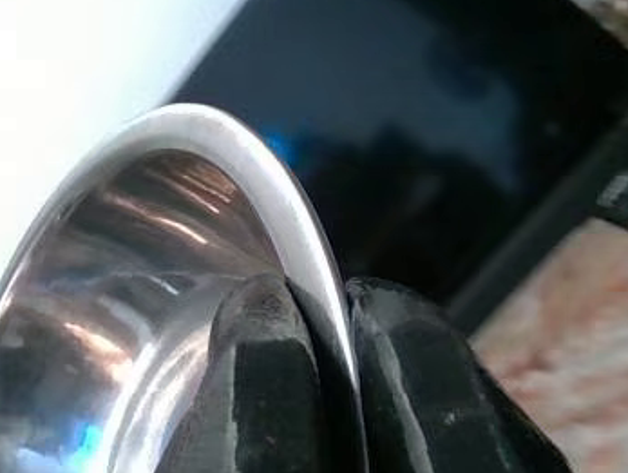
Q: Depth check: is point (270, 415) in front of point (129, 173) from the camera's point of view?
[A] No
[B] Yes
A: B
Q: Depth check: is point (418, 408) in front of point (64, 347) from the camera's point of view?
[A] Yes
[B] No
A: A
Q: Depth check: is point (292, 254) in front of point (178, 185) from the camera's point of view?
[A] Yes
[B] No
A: A
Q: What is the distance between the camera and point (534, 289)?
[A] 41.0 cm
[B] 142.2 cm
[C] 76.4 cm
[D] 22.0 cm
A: C
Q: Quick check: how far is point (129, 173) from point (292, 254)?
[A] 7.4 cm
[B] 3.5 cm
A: A
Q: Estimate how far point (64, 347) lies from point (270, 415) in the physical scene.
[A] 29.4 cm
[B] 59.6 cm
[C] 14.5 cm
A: C
